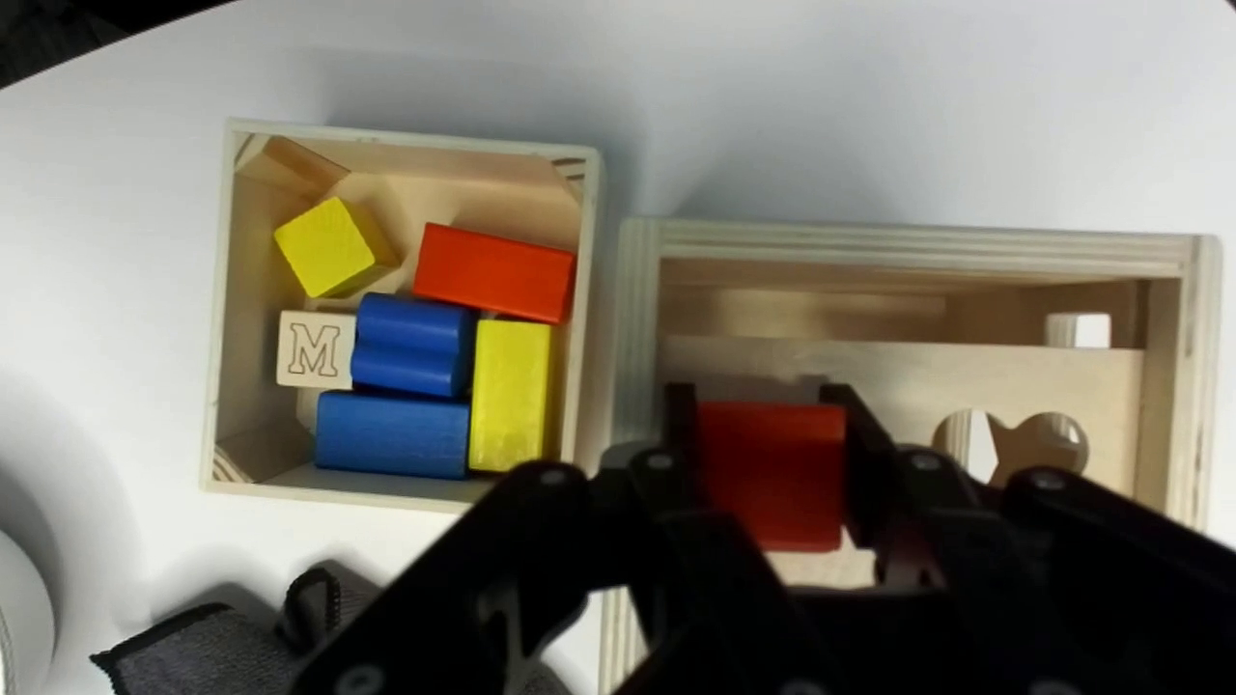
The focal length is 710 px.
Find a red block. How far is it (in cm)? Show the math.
Position in the image: (494, 272)
Edges: (488, 312), (503, 239)
Size in pixels = sqrt((503 - 488)^2 + (312 - 239)^2) = 75 px
Real size: about 2.9 cm
Depth = focal length * real size / size in pixels = 710 * 2.9 / 75 = 27.5 cm
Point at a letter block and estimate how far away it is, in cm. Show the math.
Position in the image: (316, 349)
Edges: (313, 388), (318, 312)
Size in pixels = sqrt((318 - 313)^2 + (388 - 312)^2) = 76 px
Real size: about 3.0 cm
Depth = focal length * real size / size in pixels = 710 * 3.0 / 76 = 28.0 cm
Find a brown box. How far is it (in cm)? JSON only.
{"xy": [405, 141], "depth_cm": 24.9}
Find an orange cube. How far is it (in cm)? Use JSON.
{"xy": [772, 478], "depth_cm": 14.3}
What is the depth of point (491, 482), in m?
0.281
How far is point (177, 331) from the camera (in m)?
0.312
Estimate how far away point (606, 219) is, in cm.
30.6
